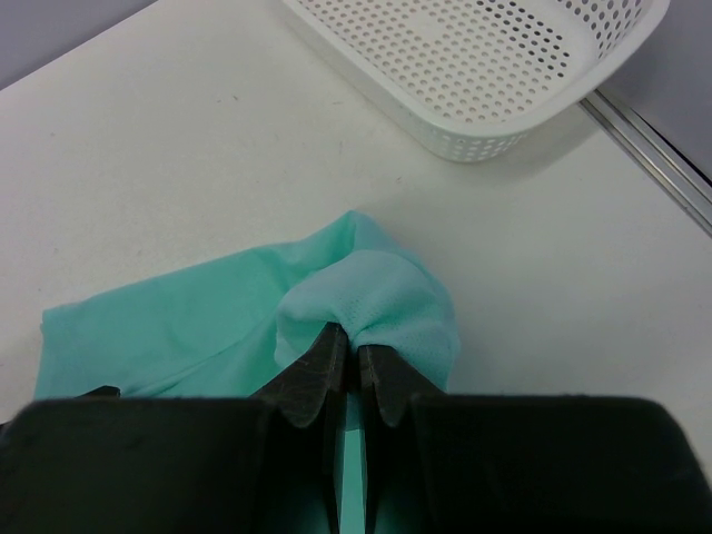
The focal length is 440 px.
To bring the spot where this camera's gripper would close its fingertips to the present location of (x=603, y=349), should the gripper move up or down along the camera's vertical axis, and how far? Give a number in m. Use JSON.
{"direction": "down", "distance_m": 0.047}

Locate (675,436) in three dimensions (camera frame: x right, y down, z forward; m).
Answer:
(0.023, 0.012, 0.031)

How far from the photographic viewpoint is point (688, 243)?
1.163 ft

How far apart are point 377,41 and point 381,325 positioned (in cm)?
40.5

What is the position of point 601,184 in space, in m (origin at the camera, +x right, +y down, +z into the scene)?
(0.215, -0.071, 0.376)

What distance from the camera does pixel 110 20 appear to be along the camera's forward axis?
486 mm

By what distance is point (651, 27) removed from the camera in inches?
12.49

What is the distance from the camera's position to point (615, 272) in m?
0.354

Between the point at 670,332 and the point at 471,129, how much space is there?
222 millimetres

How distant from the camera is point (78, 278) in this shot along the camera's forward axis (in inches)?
15.81

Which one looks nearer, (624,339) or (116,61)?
(624,339)

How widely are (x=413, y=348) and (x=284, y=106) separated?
14.87 inches

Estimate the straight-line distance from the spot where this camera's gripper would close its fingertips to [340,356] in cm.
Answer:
4.0

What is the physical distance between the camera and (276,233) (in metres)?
0.394

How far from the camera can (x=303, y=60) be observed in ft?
1.464

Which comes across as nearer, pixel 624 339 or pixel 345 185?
pixel 624 339

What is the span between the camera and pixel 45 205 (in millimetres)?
429

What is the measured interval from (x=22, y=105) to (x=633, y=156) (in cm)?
62.4

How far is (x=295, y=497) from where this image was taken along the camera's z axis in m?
0.056

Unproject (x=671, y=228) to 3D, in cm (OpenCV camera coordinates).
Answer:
(26.3, -3.1, 35.9)

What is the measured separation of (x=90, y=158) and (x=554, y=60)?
1.529 feet

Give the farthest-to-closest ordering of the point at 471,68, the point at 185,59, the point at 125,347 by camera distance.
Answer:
the point at 185,59, the point at 471,68, the point at 125,347

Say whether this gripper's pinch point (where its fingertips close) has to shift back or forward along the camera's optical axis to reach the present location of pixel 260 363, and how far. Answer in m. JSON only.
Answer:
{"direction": "forward", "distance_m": 0.206}

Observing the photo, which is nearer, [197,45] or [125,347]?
[125,347]

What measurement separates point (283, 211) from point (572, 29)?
326 mm

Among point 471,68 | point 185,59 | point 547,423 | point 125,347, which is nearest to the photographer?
point 547,423

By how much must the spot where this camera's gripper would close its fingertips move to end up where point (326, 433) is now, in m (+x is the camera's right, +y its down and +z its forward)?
(-0.002, 0.011, -0.071)
